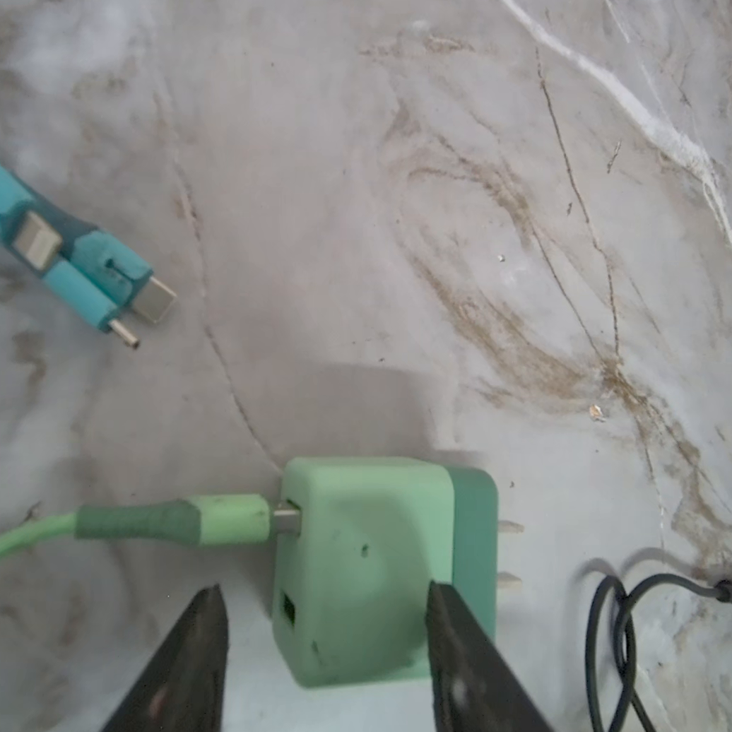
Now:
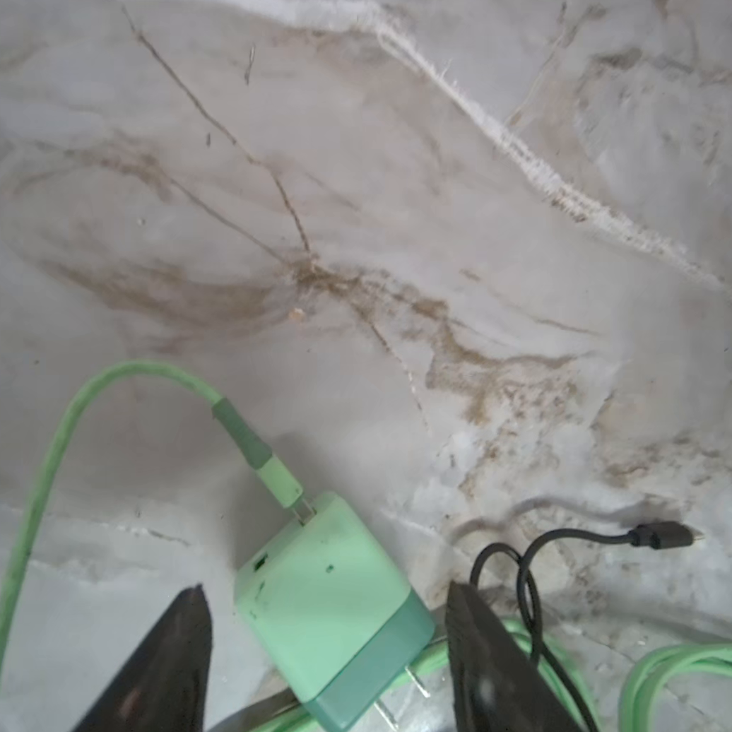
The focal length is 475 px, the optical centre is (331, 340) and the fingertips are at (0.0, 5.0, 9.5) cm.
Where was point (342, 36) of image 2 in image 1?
[680, 169]
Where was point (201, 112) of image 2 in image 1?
[569, 179]
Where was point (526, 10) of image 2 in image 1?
out of view
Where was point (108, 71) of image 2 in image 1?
[511, 101]
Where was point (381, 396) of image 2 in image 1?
[639, 521]
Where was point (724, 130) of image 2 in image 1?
out of view
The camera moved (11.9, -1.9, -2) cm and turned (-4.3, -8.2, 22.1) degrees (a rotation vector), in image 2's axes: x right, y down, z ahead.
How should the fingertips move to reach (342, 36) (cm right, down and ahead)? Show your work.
Match in image 1: (680, 169)
Lens distortion: small
Without the rotation = (680, 169) rotated by (4.3, 8.2, -22.1) degrees = (697, -50)
Parallax in x = 697 - 342 = 355 px
Pixels from centre = 697 - 331 = 366 px
Depth = (focal length * move right - pixels from centre * move ahead) / parallax = (475 * 11.9 - 366 * (-2)) / 355 = (5652.5 - (-732)) / 355 = 6384.5 / 355 = 18.0 cm
Right of the camera: about 0.4 cm
Down from the camera: about -10.8 cm
From the fingertips = (right, down, depth) - fingertips = (0.4, -10.8, 18.0) - (0.0, 5.0, 9.5) = (0.4, -15.8, 8.5) cm
Would the fingertips close on that exact spot? no
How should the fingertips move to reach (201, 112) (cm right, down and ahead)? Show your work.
Match in image 1: (569, 179)
Lens distortion: small
Without the rotation = (569, 179) rotated by (4.3, 8.2, -22.1) degrees = (573, 22)
Parallax in x = 573 - 201 = 372 px
Pixels from centre = 573 - 331 = 242 px
Depth = (focal length * move right - pixels from centre * move ahead) / parallax = (475 * 11.9 - 242 * (-2)) / 372 = (5652.5 - (-484)) / 372 = 6136.5 / 372 = 16.5 cm
Right of the camera: about -4.6 cm
Down from the camera: about -7.4 cm
From the fingertips = (right, down, depth) - fingertips = (-4.6, -7.4, 16.5) - (0.0, 5.0, 9.5) = (-4.6, -12.4, 7.0) cm
Would the fingertips close on that exact spot? no
